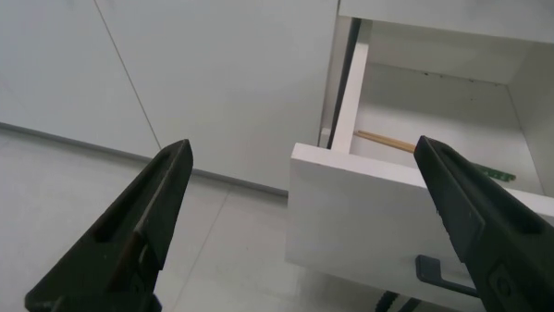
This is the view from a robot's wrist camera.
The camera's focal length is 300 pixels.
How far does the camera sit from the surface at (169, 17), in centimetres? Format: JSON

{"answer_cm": 44}

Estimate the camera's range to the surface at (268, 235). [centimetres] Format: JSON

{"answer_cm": 67}

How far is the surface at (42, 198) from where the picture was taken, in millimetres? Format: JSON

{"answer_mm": 752}

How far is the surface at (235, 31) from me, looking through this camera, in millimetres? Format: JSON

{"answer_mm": 429}

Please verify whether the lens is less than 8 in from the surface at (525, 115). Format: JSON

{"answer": false}

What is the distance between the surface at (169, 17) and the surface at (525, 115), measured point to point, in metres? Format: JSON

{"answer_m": 0.59}

